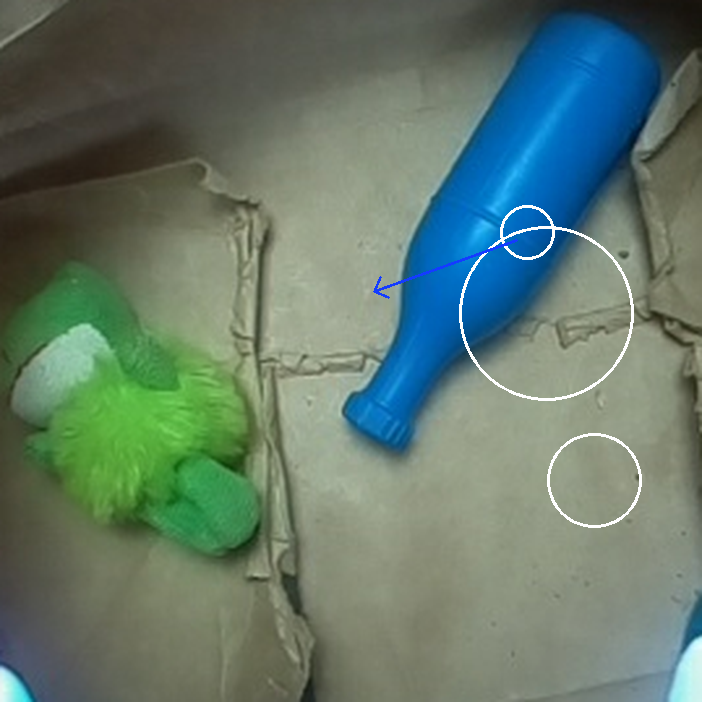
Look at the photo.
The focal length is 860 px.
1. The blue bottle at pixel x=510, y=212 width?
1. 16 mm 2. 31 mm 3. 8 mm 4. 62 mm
2. 31 mm
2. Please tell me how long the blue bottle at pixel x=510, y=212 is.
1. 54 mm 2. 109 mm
2. 109 mm
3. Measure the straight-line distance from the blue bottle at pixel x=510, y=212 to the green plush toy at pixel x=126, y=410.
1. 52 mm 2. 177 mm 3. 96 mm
3. 96 mm
